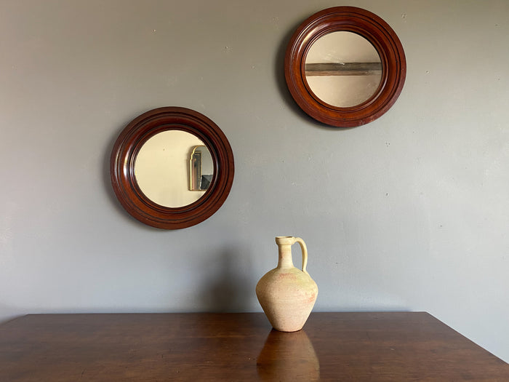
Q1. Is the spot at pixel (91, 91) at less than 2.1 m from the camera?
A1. Yes.

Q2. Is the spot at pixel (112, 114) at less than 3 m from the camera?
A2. Yes.

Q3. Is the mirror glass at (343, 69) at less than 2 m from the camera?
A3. Yes.

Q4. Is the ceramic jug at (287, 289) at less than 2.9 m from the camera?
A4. Yes.

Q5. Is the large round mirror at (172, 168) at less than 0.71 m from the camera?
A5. No.

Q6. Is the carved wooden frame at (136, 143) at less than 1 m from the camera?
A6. No.

